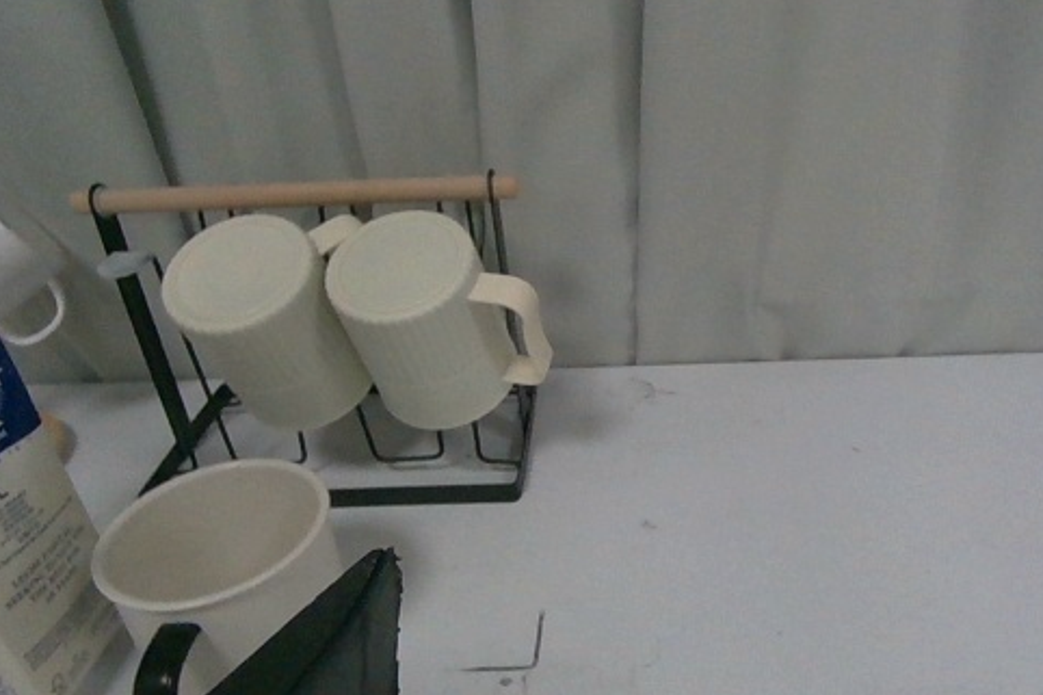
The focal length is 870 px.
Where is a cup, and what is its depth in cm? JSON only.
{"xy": [243, 284], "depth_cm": 41.5}
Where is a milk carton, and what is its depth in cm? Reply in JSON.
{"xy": [31, 620], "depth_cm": 35.3}
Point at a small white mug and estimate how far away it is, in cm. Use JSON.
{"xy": [223, 551], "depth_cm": 41.4}
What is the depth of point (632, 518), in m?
0.49
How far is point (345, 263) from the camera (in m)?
0.42
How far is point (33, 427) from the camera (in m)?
0.35
